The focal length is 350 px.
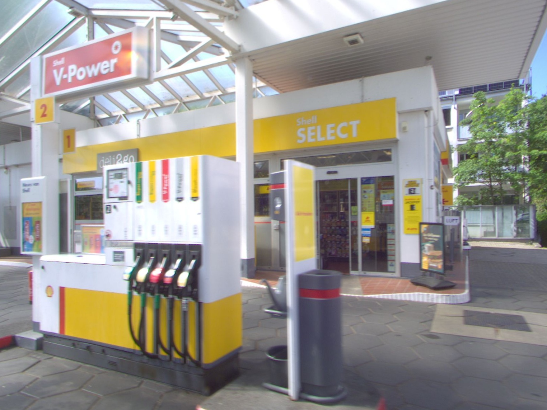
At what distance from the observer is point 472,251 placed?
14.0m

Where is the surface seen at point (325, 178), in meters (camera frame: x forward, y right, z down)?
(8.16, 1.23, -0.61)

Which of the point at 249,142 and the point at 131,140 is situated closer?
the point at 249,142

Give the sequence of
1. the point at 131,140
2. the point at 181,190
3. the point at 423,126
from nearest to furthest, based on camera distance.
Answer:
the point at 181,190 → the point at 423,126 → the point at 131,140

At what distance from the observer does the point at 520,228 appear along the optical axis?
18.7 metres

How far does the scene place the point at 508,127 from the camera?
18.9m

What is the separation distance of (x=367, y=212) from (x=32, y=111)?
5992 mm

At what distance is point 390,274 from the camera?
7.35 metres

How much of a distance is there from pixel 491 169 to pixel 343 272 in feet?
51.3

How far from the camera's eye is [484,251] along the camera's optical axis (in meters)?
14.2

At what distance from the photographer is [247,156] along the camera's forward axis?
8.09 m

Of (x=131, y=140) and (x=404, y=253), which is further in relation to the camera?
(x=131, y=140)

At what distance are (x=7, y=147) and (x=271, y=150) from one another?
472 inches

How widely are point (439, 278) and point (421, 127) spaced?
3077 mm

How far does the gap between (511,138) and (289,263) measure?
15954 millimetres

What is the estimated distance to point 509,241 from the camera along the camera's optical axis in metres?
18.9

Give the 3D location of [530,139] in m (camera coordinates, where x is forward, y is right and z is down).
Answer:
(17.50, 13.33, -3.29)

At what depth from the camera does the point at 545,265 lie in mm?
10041

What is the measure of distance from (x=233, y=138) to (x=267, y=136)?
3.35 ft

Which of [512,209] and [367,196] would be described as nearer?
[367,196]

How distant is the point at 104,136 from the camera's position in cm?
1172

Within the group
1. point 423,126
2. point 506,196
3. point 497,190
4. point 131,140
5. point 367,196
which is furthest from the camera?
point 506,196

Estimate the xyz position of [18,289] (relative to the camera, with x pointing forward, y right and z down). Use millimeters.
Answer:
(7636, -5252, 1689)
